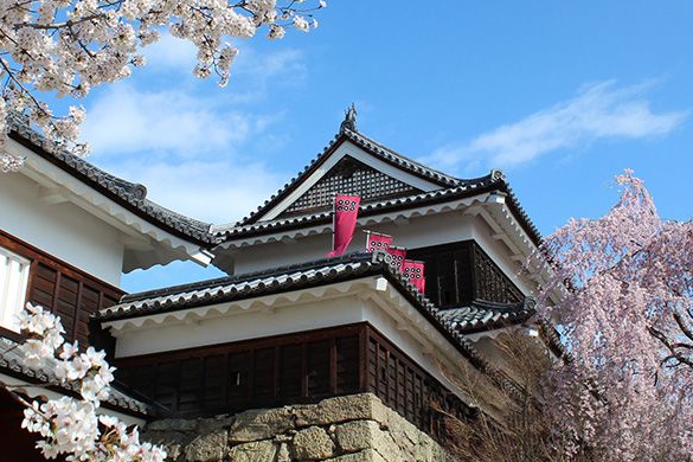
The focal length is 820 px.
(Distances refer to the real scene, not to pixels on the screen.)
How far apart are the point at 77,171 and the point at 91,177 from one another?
0.25 metres

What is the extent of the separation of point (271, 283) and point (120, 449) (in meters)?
4.95

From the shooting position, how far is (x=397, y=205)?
511 inches

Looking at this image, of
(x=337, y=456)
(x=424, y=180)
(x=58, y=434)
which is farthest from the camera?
(x=424, y=180)

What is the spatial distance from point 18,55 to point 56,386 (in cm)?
361

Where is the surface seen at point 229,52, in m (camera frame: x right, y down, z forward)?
(-0.61, -0.92, 4.17)

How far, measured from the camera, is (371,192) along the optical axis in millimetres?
14414

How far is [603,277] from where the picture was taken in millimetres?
9221

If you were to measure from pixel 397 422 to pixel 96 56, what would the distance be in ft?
16.5

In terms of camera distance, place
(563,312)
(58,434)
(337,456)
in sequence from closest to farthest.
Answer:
1. (58,434)
2. (337,456)
3. (563,312)

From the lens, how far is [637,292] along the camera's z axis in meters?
8.84

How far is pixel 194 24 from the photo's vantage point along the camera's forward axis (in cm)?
400

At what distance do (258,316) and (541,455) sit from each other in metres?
3.10

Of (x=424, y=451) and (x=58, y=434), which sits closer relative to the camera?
(x=58, y=434)

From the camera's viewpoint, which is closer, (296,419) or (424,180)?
(296,419)

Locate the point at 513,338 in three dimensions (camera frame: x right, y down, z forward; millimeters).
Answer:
(1862, 1188, 9336)

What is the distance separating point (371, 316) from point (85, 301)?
3135 mm

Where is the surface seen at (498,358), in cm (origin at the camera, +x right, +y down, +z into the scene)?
(183, 153, 1014)

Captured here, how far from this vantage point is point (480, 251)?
12.9 metres

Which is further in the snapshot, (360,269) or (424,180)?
(424,180)

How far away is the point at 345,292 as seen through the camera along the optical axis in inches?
308

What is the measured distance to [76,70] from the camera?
4.06m

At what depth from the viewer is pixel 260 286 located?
796 centimetres
